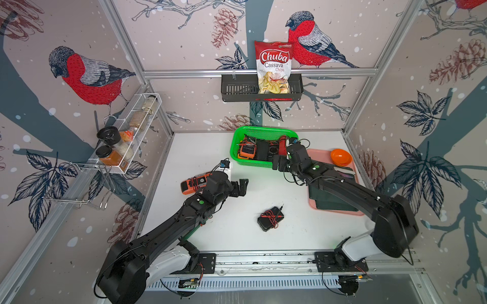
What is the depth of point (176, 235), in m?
0.499
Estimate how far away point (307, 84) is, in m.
1.055
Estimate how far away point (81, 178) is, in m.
0.592
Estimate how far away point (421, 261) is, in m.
0.753
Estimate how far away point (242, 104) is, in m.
1.143
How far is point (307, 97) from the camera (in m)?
1.116
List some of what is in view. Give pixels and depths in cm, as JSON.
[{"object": "white wire spice rack", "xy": [133, 126], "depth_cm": 76.8}, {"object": "black lid spice jar", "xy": [109, 135], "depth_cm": 62.7}, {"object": "Chuba cassava chips bag", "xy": [273, 59], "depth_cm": 83.0}, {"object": "wire hook rack", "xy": [85, 183], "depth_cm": 59.9}, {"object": "orange bowl", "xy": [339, 157], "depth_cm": 105.4}, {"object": "knife on board", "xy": [347, 170], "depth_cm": 101.7}]
